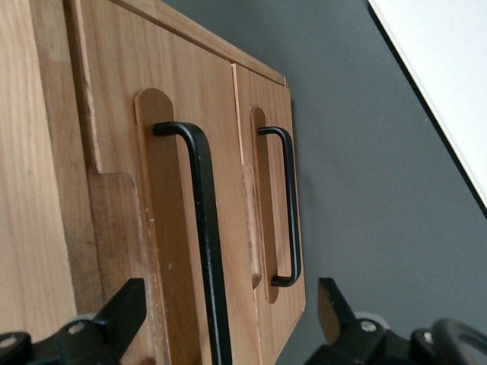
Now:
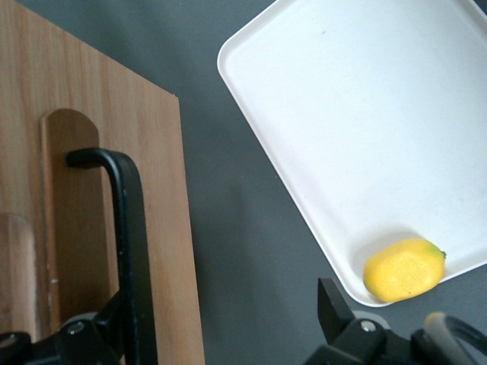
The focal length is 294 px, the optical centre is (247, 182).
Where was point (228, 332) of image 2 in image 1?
[353, 274]
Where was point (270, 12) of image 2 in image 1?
out of view
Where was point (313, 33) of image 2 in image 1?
out of view
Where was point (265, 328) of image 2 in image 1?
[395, 273]
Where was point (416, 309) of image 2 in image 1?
out of view
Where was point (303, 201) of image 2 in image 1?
[460, 146]
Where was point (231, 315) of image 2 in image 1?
[358, 258]
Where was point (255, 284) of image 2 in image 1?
[388, 231]
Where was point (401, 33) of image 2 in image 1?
out of view
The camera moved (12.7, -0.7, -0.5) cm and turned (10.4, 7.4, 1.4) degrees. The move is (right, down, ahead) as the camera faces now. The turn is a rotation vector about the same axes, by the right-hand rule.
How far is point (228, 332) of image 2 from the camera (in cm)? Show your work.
In image 1: (353, 274)
Lens distortion: small
Without the rotation = (353, 274) rotated by (-10.4, -7.4, -1.4) degrees = (321, 329)
Shift in x = 321 - 228 = 93 px
Pixels from centre = 321 - 247 = 74 px
Depth = (focal length * move right - pixels from centre * move ahead) / shift = (294 * 12.7 - 74 * (-0.5)) / 93 = (3733.8 - (-37)) / 93 = 3770.8 / 93 = 40.5 cm
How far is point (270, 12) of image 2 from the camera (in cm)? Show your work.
In image 1: out of view, so can't triangulate
Depth ≈ 37.9 cm
